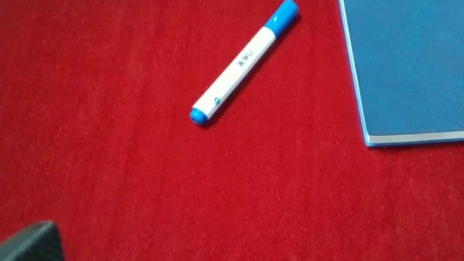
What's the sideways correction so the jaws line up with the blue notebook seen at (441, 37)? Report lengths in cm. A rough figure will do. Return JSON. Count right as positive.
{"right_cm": 15}
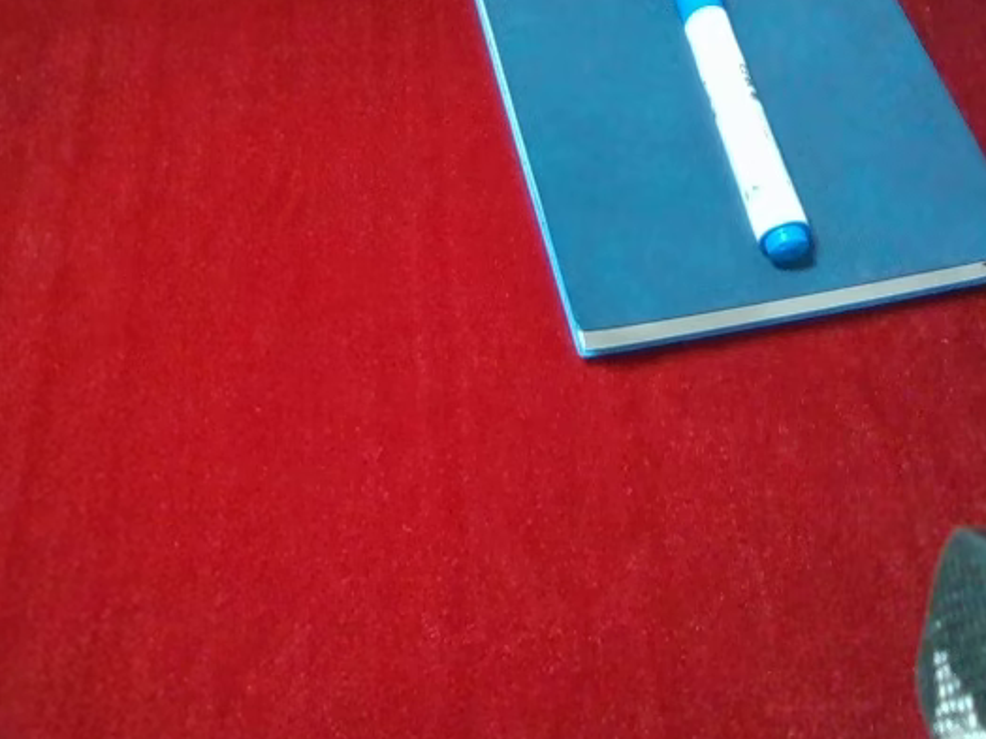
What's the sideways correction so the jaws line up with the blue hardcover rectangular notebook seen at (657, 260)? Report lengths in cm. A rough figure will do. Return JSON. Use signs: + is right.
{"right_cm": 8}
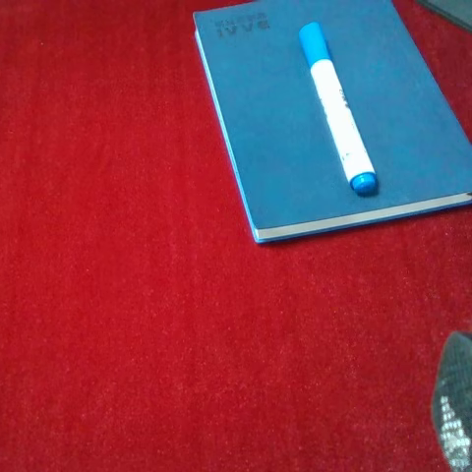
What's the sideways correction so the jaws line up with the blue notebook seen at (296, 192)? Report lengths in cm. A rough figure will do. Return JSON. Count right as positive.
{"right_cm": 8}
